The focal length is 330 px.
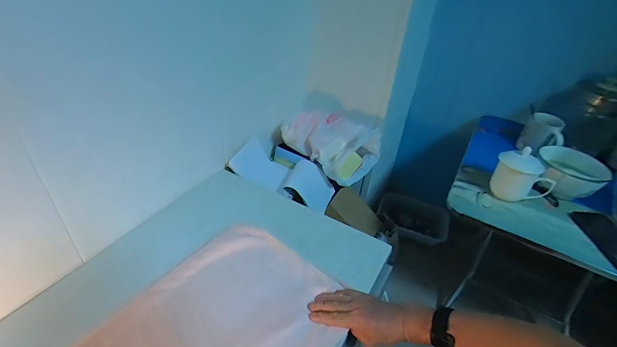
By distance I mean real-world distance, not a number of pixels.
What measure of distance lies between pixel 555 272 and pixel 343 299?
0.858 meters

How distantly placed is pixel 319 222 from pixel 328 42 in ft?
2.040

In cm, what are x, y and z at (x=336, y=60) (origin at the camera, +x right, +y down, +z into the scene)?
(9.0, -36.9, 108.5)

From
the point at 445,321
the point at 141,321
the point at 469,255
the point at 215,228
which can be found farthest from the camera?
the point at 469,255

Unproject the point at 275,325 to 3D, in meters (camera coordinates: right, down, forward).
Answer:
(-0.055, 0.250, 0.546)

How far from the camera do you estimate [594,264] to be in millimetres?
628

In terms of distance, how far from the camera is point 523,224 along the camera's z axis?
689 millimetres

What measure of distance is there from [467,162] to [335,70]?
506 millimetres

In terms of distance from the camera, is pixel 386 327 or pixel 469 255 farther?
pixel 469 255

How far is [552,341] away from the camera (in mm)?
363

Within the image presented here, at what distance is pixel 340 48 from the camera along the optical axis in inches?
41.28

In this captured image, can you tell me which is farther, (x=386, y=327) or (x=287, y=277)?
(x=287, y=277)

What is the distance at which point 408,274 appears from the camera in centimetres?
120.6

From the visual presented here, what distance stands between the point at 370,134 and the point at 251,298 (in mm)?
604

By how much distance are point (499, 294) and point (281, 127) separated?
2.791 ft

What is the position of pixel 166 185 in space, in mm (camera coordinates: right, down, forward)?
(-361, 31, 843)

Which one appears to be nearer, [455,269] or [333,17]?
[333,17]

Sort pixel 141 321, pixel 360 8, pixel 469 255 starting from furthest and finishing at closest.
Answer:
pixel 469 255 → pixel 360 8 → pixel 141 321

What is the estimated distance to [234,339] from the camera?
0.516 metres

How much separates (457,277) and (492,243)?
0.366m

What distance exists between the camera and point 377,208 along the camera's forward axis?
1286 mm

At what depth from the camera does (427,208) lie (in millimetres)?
1309

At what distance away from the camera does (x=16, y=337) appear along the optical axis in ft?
1.750
